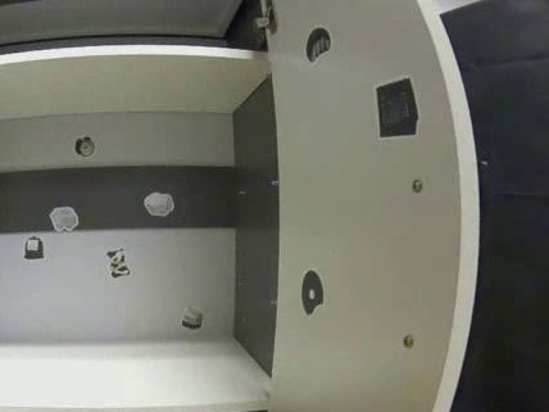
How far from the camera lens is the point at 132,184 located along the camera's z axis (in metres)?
0.567

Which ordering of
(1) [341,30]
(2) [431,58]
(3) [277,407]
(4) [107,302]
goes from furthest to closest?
(4) [107,302] → (3) [277,407] → (1) [341,30] → (2) [431,58]

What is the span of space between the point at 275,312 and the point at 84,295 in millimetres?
286

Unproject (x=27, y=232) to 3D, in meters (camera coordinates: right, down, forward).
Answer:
(-0.346, 0.031, 0.506)

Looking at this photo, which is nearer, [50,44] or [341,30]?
[341,30]

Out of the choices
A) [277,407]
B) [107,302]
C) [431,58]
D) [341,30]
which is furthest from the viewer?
[107,302]

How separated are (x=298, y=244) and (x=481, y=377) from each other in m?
0.645

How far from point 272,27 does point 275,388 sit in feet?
1.330

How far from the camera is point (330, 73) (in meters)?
0.292

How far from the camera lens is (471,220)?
17.7 centimetres

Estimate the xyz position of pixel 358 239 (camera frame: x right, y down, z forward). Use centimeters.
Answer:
(5.4, 2.2, 26.0)

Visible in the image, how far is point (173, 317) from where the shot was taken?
568 millimetres

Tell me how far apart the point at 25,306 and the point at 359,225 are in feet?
1.615

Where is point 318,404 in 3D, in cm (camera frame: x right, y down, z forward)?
(4.2, 16.4, 27.7)

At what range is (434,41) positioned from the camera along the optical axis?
0.182 m

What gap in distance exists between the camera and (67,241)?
52.6cm

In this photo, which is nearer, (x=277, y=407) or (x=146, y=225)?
(x=277, y=407)

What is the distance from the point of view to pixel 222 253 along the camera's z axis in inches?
23.63

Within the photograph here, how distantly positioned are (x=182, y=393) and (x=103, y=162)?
38.1 centimetres

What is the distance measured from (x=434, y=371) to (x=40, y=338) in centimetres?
54.2

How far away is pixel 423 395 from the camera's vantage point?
17.9 centimetres

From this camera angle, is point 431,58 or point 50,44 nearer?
point 431,58

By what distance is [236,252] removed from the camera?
59.9 centimetres
